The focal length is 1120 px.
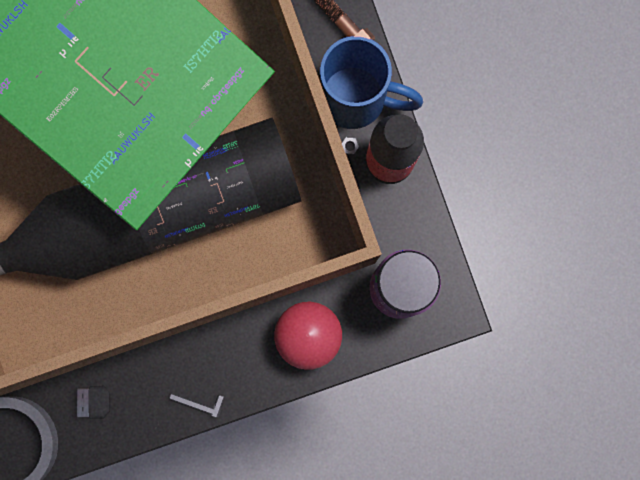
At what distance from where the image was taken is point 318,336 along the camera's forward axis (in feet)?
3.510

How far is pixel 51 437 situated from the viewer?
43.36 inches

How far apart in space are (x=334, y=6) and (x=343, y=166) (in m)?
0.209

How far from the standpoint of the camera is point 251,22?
1162 mm

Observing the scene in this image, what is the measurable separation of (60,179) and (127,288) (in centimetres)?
13.2

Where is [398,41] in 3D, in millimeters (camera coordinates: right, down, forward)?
(148, -374, 2113)

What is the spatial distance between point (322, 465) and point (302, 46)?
116.1cm

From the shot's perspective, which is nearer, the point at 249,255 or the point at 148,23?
the point at 148,23

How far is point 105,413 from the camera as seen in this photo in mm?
1118

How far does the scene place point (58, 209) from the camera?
3.478ft

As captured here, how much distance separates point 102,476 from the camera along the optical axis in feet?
6.684

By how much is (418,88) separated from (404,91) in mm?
1060

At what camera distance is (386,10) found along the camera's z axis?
6.951 feet

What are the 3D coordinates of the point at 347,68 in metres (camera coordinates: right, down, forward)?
(0.028, -0.177, 1.157)

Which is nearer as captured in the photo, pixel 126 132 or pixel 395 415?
pixel 126 132

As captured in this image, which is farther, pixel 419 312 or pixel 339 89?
pixel 339 89

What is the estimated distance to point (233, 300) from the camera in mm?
1018
